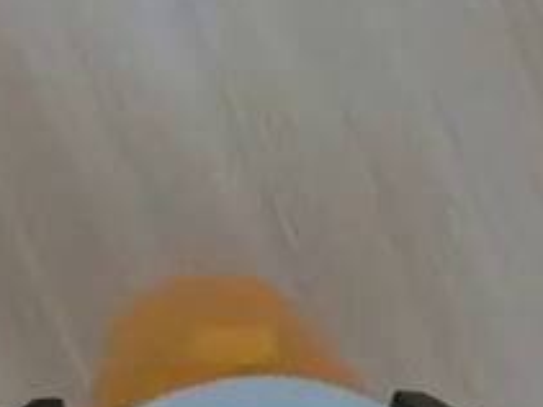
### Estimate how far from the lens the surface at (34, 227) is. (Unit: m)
Approx. 0.151 m

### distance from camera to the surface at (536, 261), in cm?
Approx. 17.3 cm

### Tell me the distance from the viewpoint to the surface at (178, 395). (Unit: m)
Approx. 0.070 m

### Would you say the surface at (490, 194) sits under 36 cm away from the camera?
Yes

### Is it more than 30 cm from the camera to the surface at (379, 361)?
No

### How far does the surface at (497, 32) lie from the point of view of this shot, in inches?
Approx. 6.6 in

